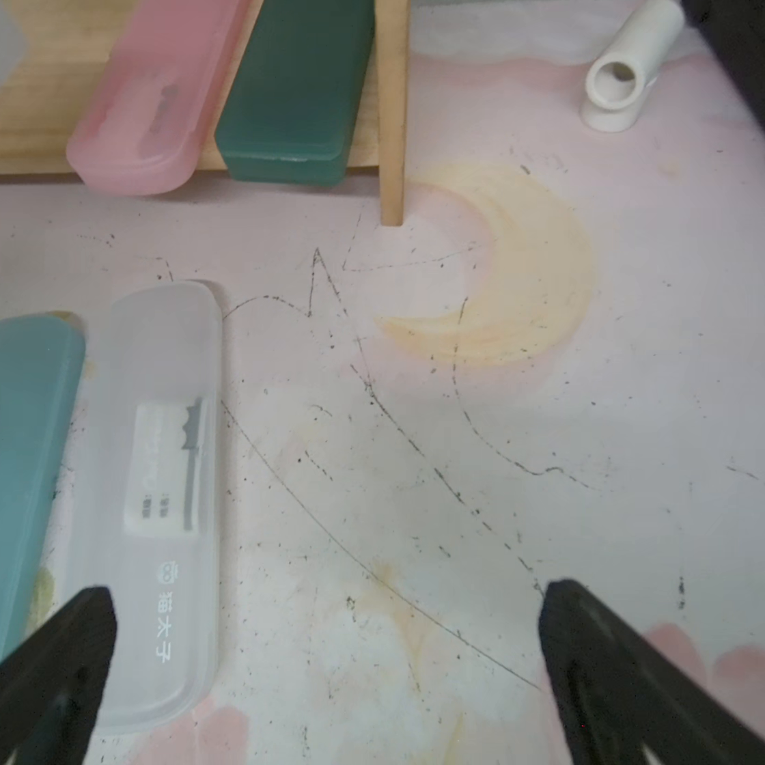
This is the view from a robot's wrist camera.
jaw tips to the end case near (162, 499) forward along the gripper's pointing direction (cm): 11.9
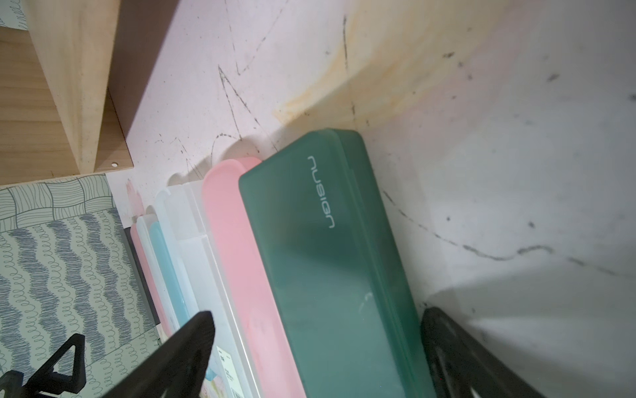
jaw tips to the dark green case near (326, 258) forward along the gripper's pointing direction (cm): 0.7
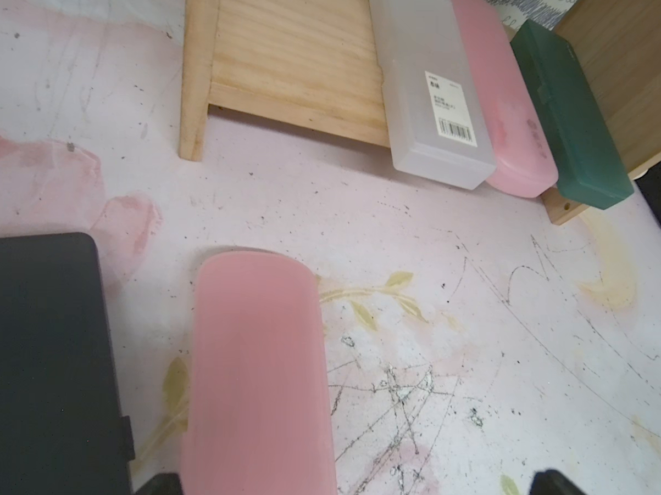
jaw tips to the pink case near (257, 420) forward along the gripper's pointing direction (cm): 8.0
